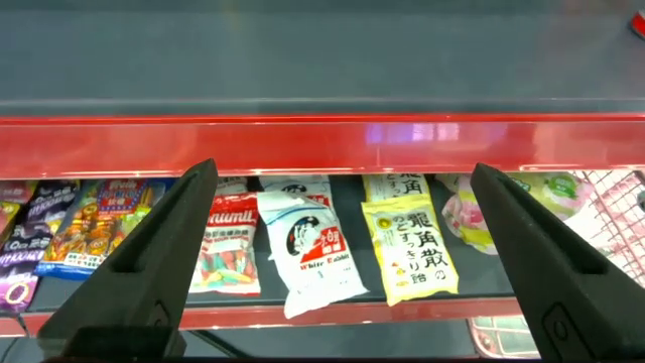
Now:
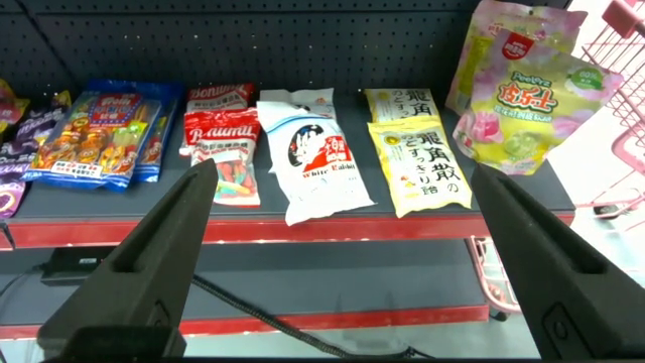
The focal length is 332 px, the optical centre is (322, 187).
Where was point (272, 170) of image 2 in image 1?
[271, 258]
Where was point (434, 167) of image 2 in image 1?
[423, 253]
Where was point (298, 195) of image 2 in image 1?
[296, 288]
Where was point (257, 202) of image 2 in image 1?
[257, 289]
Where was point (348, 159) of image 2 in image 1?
[342, 249]
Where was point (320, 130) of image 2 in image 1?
[316, 222]
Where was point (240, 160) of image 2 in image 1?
[241, 249]
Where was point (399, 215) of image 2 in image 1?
[390, 304]
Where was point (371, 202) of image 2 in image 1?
[364, 289]
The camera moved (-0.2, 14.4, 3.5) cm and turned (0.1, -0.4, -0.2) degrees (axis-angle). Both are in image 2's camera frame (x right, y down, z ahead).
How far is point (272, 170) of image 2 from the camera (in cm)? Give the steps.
Same point in image 1: (271, 258)
Lens distortion: small
With the camera's turn undone = (271, 258) rotated by (-0.1, 0.4, 0.2) degrees = (273, 258)
Disparity in y = 258 - 170 = 88 px
Pixels from centre = 258 - 187 = 71 px
Depth = (focal length * move down - pixels from centre * move ahead) / disparity = (332 * 14.4 - 71 * 3.5) / 88 = (4780.8 - 248.5) / 88 = 4532.3 / 88 = 51.5 cm
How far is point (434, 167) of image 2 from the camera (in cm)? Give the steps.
Same point in image 1: (423, 253)
Lens distortion: small
With the camera's turn undone = (423, 253) rotated by (-0.1, 0.4, 0.2) degrees = (425, 254)
Disparity in y = 254 - 167 = 87 px
Pixels from centre = 254 - 187 = 67 px
Depth = (focal length * move down - pixels from centre * move ahead) / disparity = (332 * 14.4 - 67 * 3.5) / 87 = (4780.8 - 234.5) / 87 = 4546.3 / 87 = 52.3 cm
